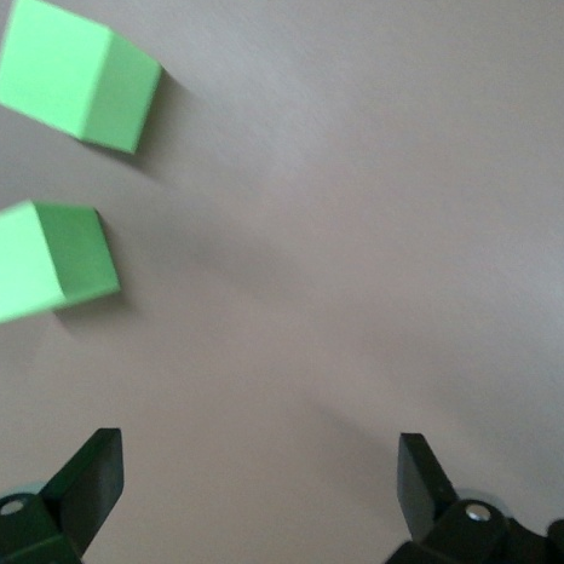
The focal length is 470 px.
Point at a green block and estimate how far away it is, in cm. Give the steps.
Position in the image: (67, 73)
Edges: (53, 127), (96, 21)
Size in pixels = √((96 - 53)² + (127 - 21)²) = 114 px
Actual size ≈ 6.1 cm
Distance = focal length × actual size / size in pixels = 470 × 6.1 / 114 = 25.1 cm
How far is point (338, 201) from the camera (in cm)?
29.6
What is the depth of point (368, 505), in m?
0.320
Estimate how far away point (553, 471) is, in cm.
29.5
